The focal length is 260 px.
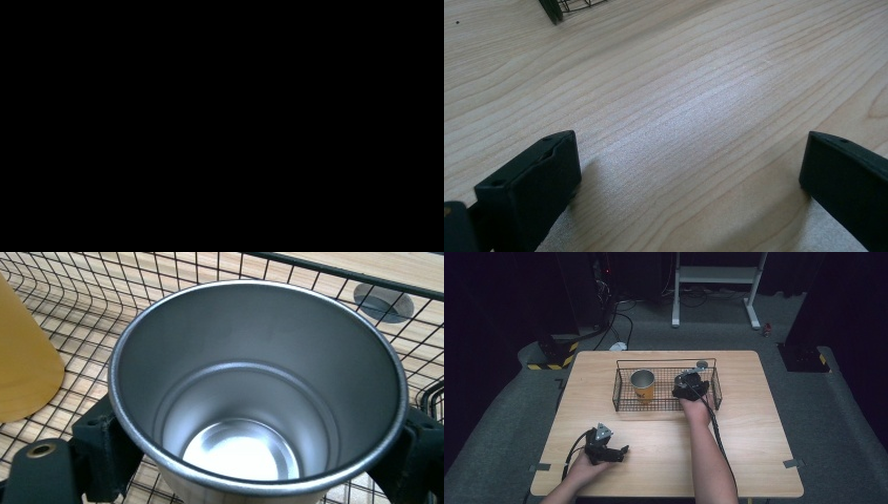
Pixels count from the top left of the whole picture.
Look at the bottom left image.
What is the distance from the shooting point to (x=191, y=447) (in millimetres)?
116

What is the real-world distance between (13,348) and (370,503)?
0.202 m

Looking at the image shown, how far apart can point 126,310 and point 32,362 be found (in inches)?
3.31

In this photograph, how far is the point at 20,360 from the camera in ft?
0.426

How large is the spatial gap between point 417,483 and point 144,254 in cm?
25.2

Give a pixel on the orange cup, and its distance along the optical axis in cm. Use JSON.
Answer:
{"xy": [9, 353], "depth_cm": 12.3}

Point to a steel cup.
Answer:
(255, 401)

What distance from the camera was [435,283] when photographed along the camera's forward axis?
8.99 inches

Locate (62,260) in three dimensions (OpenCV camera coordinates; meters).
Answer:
(-0.142, -0.105, 0.229)

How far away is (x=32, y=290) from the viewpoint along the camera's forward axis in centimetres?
20.9

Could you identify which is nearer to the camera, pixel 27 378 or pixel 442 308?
pixel 27 378

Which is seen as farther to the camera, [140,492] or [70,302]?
[70,302]

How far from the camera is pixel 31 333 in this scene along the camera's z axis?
5.30 inches

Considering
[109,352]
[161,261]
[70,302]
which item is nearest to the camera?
[109,352]

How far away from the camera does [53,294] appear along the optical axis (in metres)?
0.208

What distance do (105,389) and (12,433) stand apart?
5.8cm

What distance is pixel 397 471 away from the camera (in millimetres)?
68

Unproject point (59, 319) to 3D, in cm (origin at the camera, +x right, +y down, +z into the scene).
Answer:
(-12.5, -4.5, 19.6)

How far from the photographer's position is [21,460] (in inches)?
2.21
